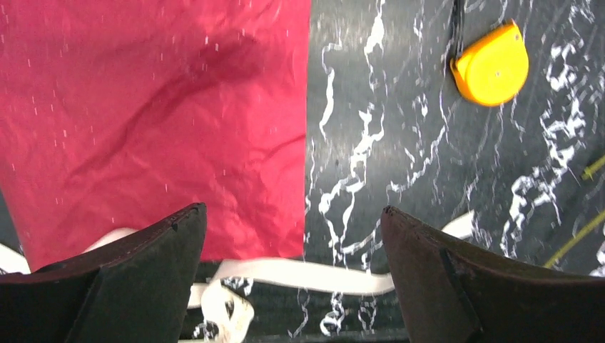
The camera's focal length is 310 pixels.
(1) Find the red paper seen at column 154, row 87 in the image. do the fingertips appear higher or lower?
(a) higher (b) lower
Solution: b
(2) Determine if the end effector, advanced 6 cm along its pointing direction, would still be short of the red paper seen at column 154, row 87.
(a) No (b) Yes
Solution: b
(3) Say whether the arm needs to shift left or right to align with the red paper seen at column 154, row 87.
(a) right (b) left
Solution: b
